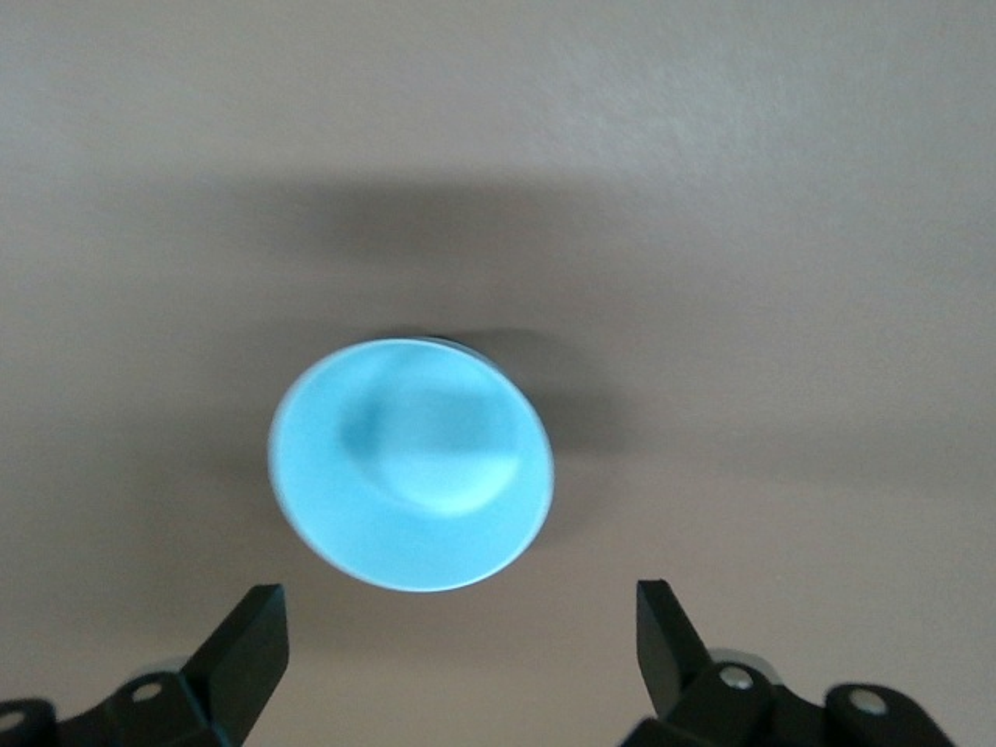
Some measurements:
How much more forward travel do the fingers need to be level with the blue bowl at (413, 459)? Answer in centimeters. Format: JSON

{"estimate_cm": 14.7}

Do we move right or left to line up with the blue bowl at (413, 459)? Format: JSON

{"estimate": "left"}

